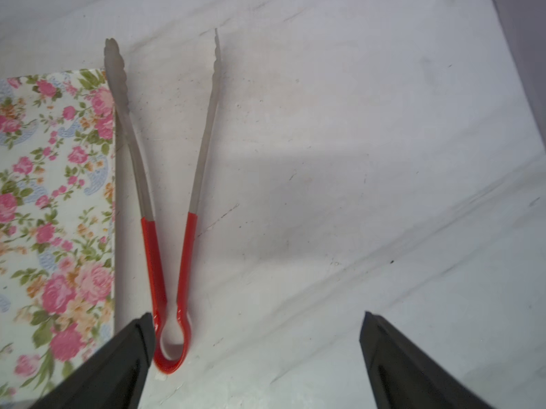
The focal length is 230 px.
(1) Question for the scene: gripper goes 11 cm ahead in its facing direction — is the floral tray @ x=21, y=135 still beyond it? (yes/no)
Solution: Yes
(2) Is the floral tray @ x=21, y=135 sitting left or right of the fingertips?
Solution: Left
